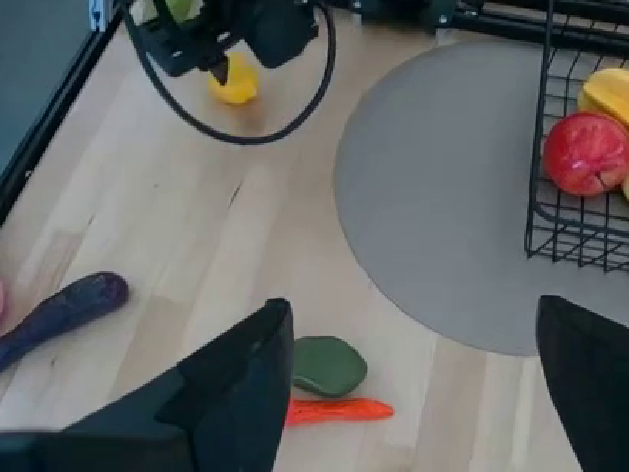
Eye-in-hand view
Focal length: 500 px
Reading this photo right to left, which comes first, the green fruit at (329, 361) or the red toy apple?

the red toy apple

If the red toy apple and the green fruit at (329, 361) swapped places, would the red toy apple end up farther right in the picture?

no

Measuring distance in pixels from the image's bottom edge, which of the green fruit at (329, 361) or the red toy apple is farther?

the red toy apple

